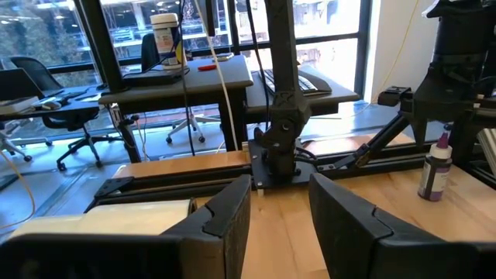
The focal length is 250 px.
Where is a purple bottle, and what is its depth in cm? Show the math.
Position in the image: (436, 165)
Edges: (429, 200), (444, 131)
Span in pixels = √((444 - 429)² + (200 - 131)²) = 71 px
Real span ≈ 11.8 cm
Depth = focal length × real span / span in pixels = 250 × 11.8 / 71 = 41.5 cm
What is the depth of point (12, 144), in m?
2.729
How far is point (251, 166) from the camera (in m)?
0.542
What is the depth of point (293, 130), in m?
0.441
